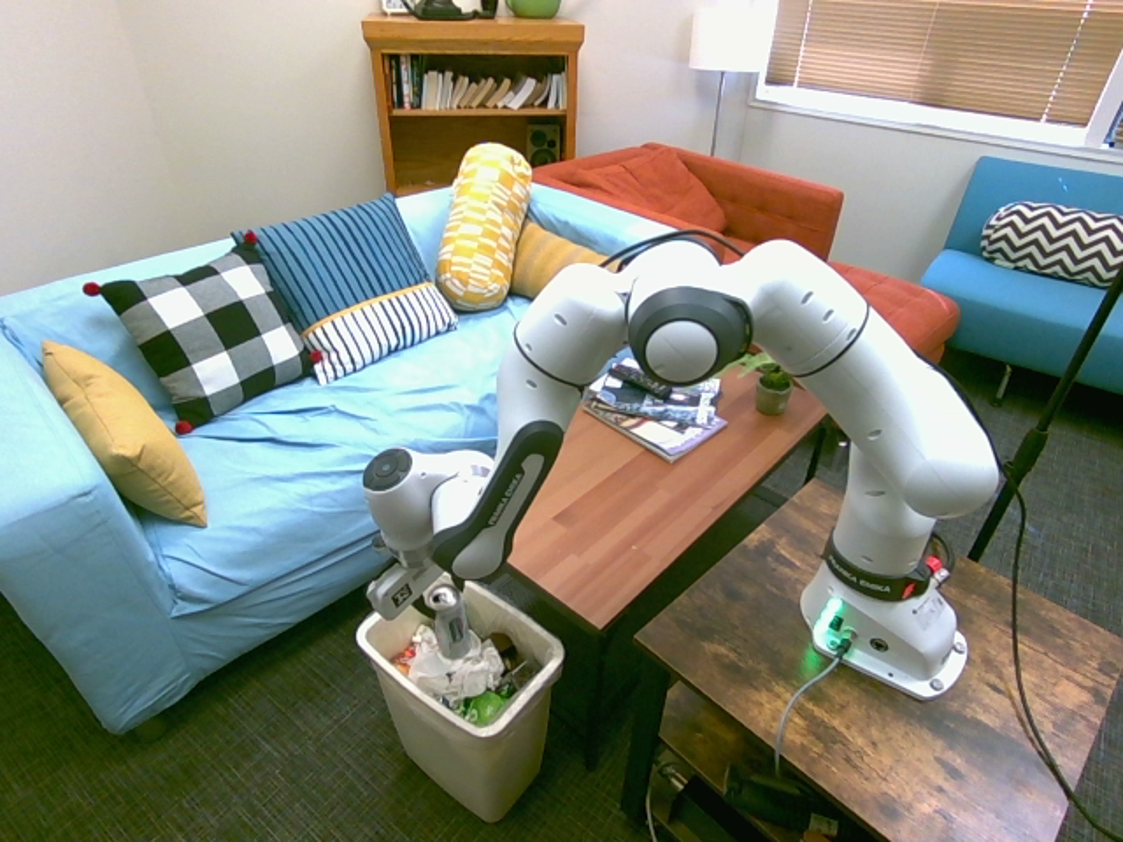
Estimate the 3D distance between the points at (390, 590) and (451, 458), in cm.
21.9
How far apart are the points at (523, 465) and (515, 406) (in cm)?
7.0
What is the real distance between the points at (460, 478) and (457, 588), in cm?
29.8
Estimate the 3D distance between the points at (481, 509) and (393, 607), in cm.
28.2
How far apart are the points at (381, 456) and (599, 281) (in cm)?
37.5
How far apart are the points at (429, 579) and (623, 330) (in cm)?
50.7
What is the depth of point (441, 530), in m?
0.873
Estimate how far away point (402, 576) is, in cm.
99.1
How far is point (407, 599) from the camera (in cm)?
102.5
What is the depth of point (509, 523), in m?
0.850
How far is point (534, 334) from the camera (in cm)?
77.2
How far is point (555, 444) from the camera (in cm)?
80.3
